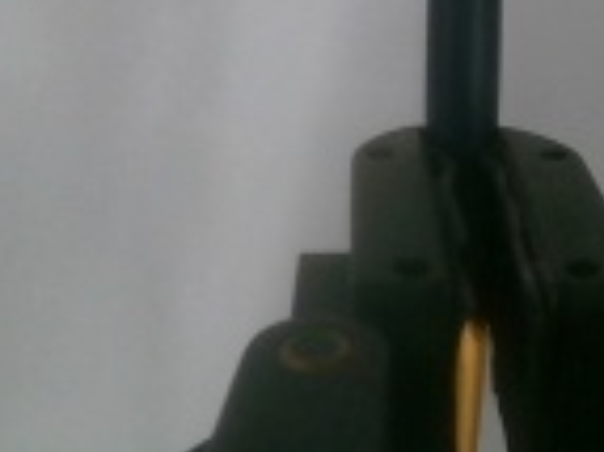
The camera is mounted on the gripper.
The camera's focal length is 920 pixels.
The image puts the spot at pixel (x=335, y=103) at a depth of 16.5 centimeters.
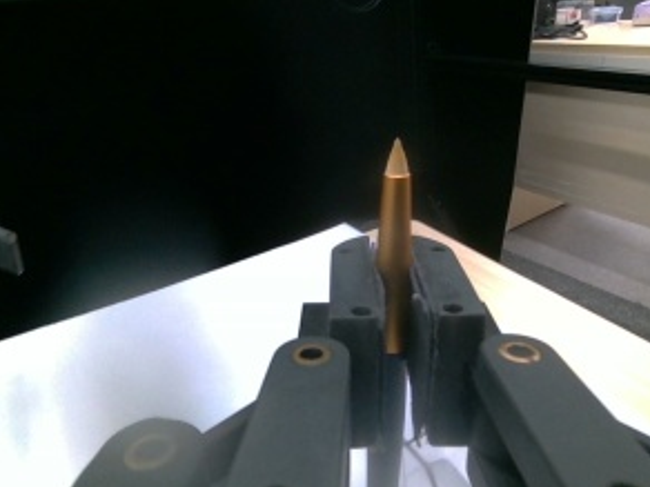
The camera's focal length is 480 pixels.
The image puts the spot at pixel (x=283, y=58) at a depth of 129.7 centimeters.
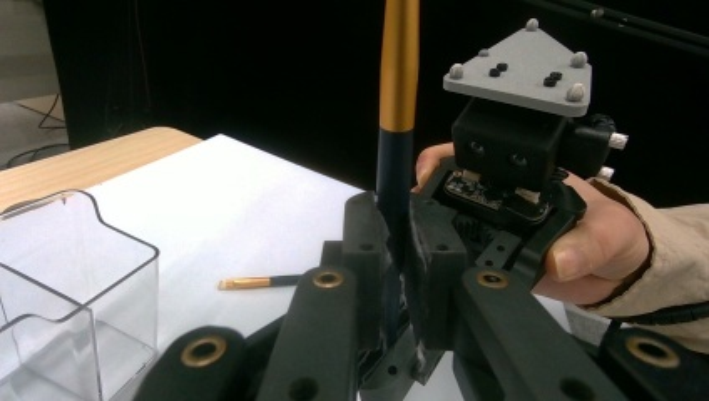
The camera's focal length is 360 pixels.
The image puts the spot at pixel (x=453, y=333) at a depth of 7.1 centimeters.
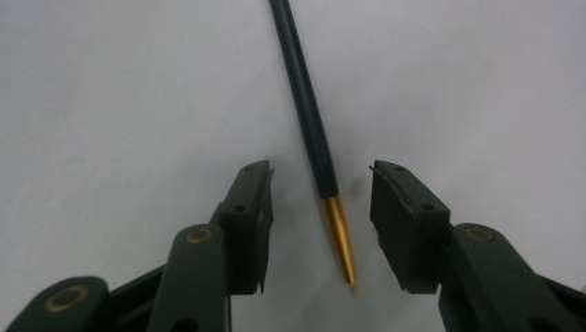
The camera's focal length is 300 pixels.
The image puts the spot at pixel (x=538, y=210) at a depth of 13.4 centimeters.
